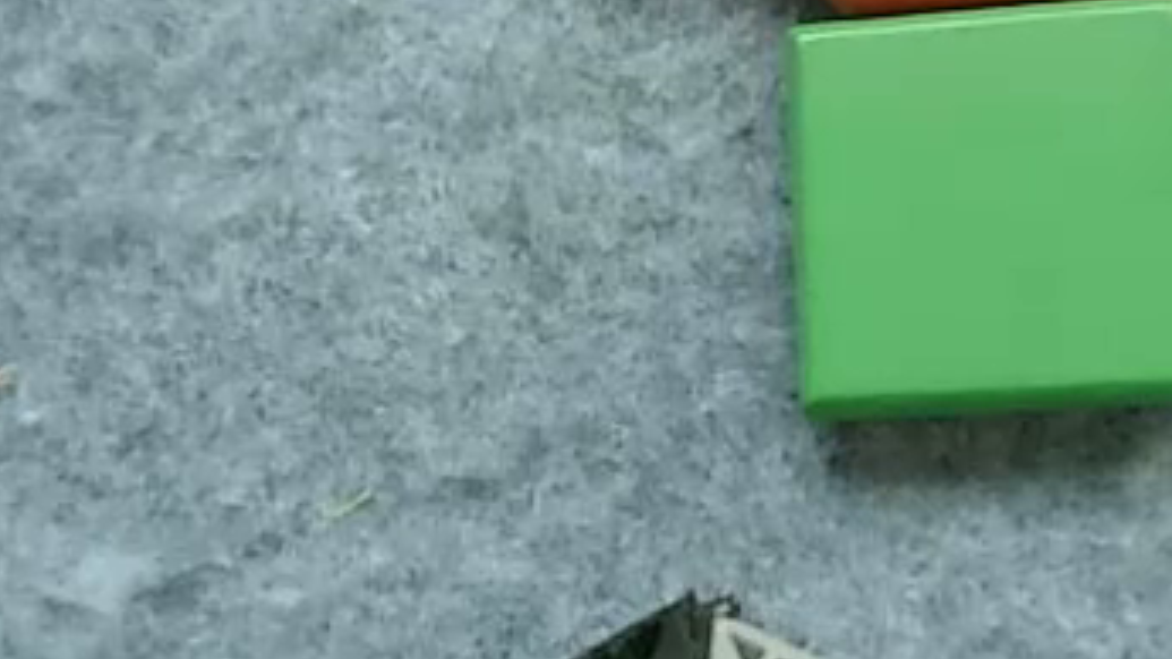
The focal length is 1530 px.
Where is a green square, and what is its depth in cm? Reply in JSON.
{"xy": [1000, 198], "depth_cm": 13.0}
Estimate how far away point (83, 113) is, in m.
0.156
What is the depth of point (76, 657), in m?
0.149
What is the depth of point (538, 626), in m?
0.142
